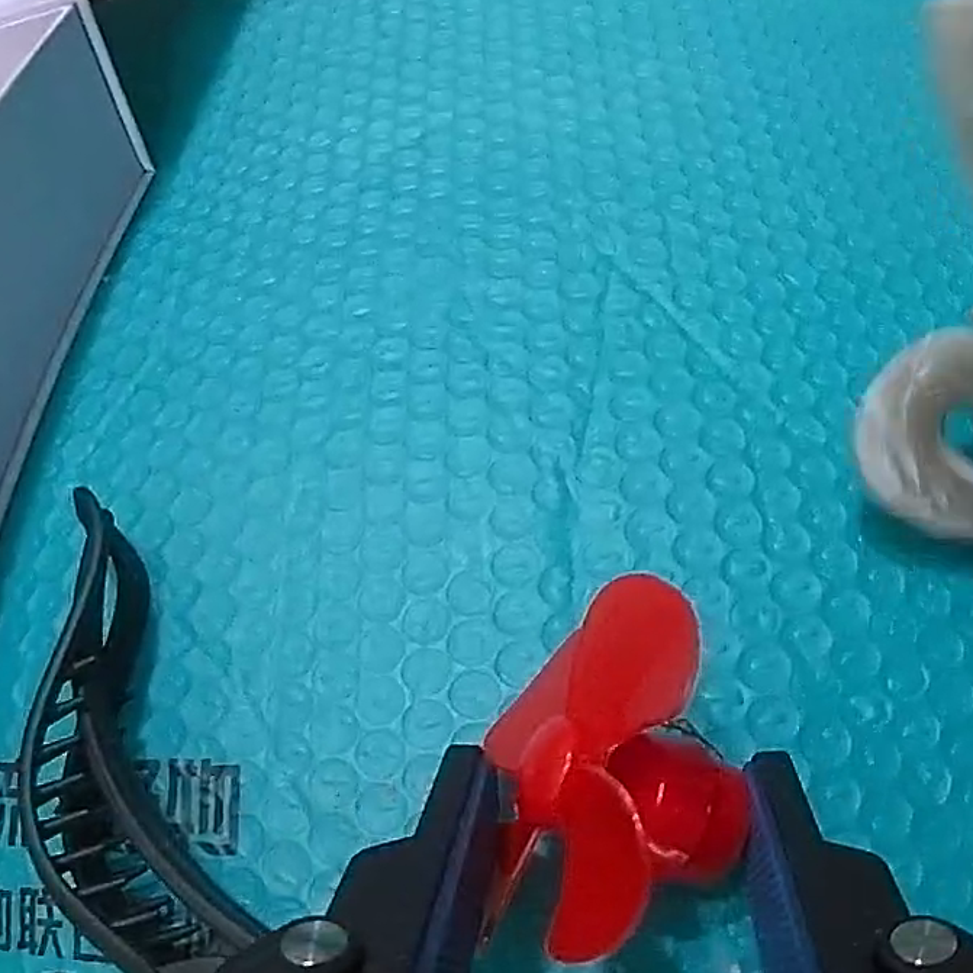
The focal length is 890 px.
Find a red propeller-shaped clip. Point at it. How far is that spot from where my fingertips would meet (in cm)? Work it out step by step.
Where the fingertips would meet: pixel (605, 773), depth ≈ 13.1 cm
Red propeller-shaped clip: pixel (640, 806), depth ≈ 10.4 cm
Ahead = object depth − fingertip depth = 10.4 − 13.1 = -2.7 cm
Right of the fingertips ≈ 0.4 cm
Down from the fingertips ≈ -0.3 cm
Total distance = √(ahead² + right² + down²) = √((-2.7)² + 0.4² + (-0.3)²) = 2.7 cm
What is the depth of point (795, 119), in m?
0.192
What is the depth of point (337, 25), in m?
0.216
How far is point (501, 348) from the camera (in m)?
0.165
